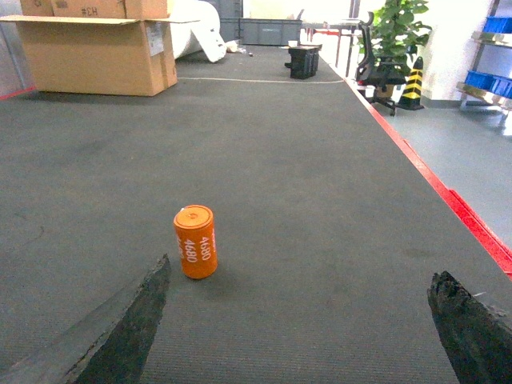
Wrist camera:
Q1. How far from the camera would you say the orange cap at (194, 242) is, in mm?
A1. Maybe 359 millimetres.

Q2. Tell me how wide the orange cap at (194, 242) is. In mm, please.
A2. Around 42 millimetres, I'd say.

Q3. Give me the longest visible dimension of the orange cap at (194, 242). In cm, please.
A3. Roughly 9.2 centimetres at its longest.

